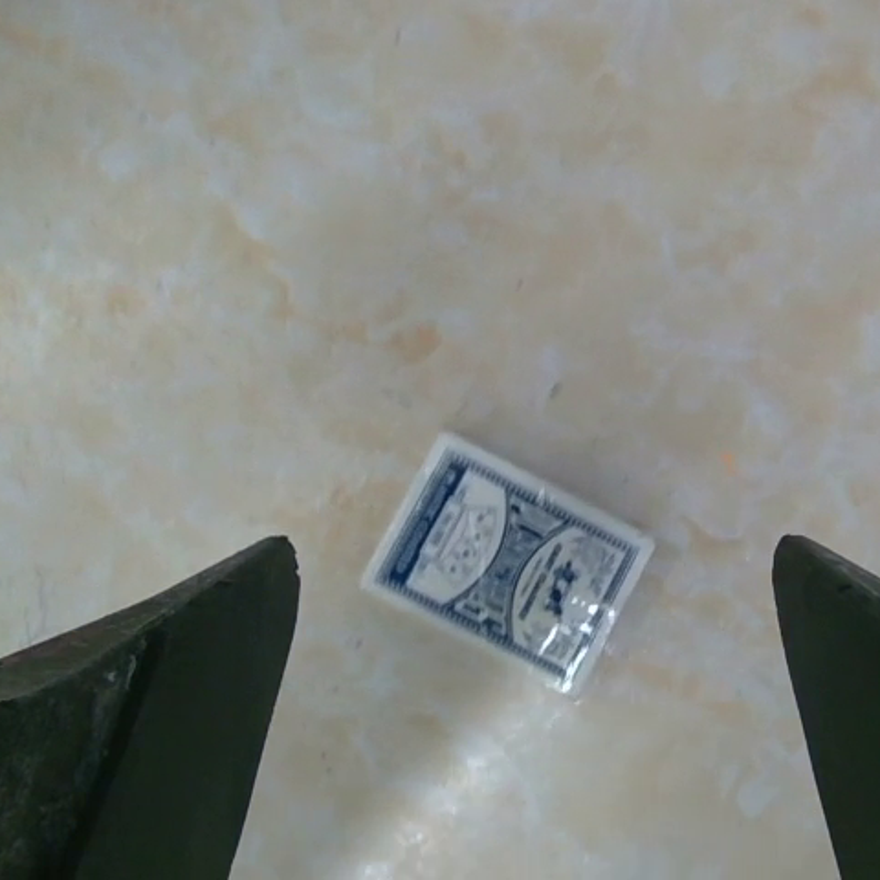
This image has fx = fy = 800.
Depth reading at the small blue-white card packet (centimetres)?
28.7
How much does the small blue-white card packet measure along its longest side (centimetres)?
8.7
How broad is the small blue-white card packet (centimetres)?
6.1
